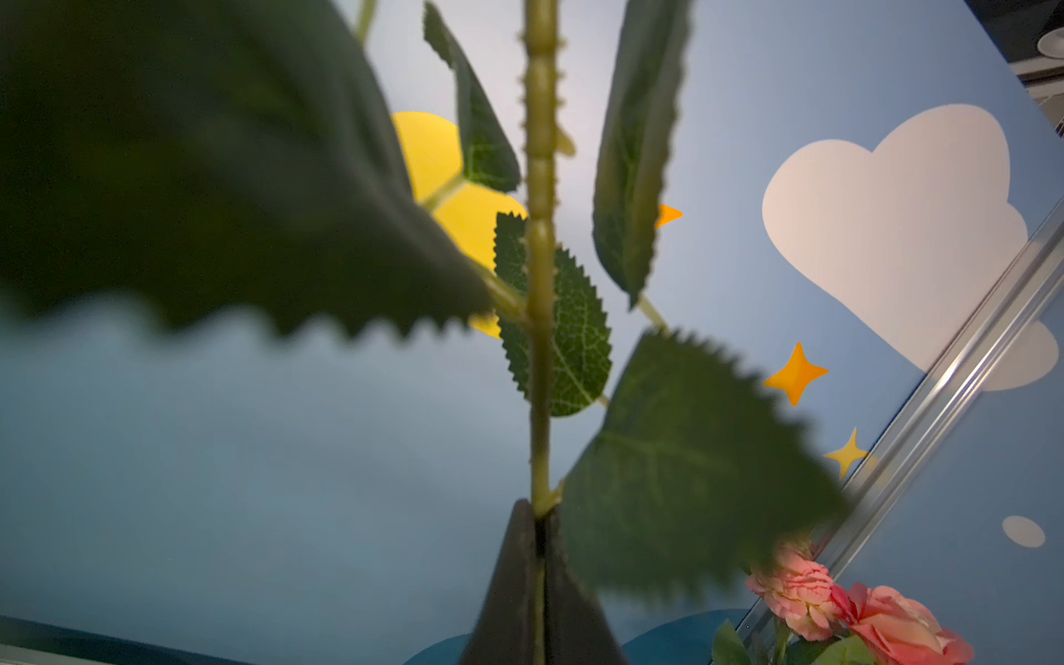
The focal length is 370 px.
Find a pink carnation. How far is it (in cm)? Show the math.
Location: (796, 587)
Edges: (779, 616), (826, 569)
Size in pixels = √((826 - 779)² + (616 - 569)²) = 66 px
Real size ≈ 6.5 cm
Distance from the camera = focal length × real size / size in pixels = 370 × 6.5 / 66 = 36.4 cm
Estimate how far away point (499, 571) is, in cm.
7.6
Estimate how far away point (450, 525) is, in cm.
39.2
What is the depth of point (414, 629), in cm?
41.4
